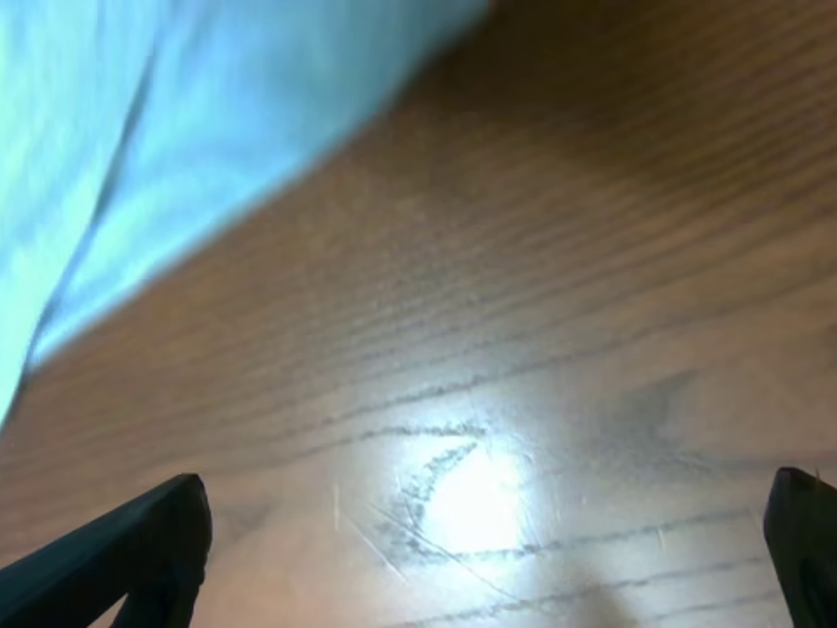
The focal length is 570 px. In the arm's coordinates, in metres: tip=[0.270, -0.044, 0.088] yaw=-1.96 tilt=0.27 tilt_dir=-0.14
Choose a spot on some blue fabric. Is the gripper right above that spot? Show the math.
Blue fabric: at (133, 112)
Spot straight below the gripper: (504, 363)
Error right in the picture ~ -0.124 m
Error up in the picture ~ 0.083 m
Picture right, in the arm's axes = (cos(yaw), sin(yaw)) = (cos(-1.96), sin(-1.96)) = (-0.379, -0.925)
Picture up, in the arm's axes = (-sin(yaw), cos(yaw)) = (0.925, -0.379)
Move = error right * picture right + error up * picture up = -0.124 * (-0.379, -0.925) + 0.083 * (0.925, -0.379) = (0.124, 0.083) m
Target = tip + move = (0.270, -0.044) + (0.124, 0.083) = (0.394, 0.039) m
Distance to move = sqrt(0.124**2 + 0.083**2) = 0.149 m
Lined up (within 0.02 m)? 0.149 >= 0.02, so no
